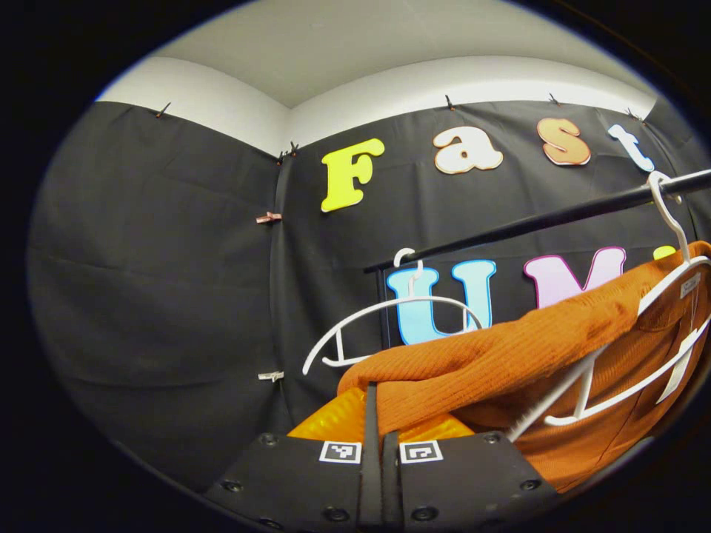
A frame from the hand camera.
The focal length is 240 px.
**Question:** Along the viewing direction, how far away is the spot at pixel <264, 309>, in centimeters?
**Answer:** Maybe 87.9 cm.

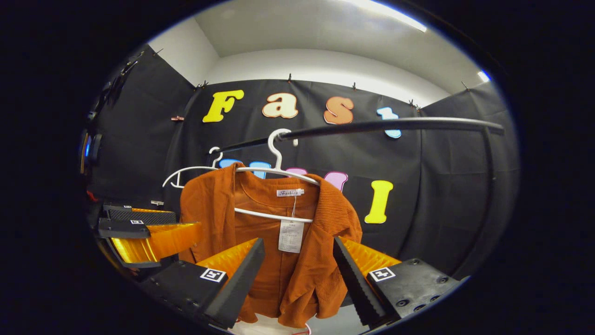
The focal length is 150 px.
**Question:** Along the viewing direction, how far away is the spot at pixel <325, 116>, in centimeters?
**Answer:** Maybe 86.3 cm.

